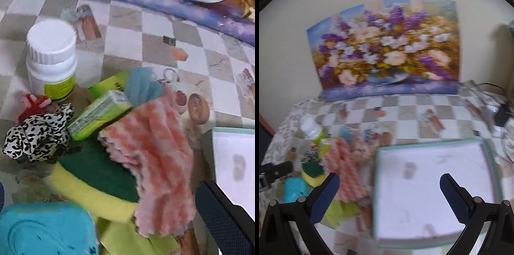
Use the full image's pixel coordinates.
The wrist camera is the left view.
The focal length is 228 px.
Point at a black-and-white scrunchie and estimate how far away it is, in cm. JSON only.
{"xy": [39, 135], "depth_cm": 23.0}
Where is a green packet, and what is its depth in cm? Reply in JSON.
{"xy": [99, 113], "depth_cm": 23.0}
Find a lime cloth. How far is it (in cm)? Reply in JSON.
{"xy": [128, 254], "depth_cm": 21.5}
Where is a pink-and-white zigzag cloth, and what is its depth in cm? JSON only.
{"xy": [154, 158], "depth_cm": 21.4}
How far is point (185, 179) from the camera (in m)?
0.208
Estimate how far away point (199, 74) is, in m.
0.358
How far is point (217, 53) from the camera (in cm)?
39.2
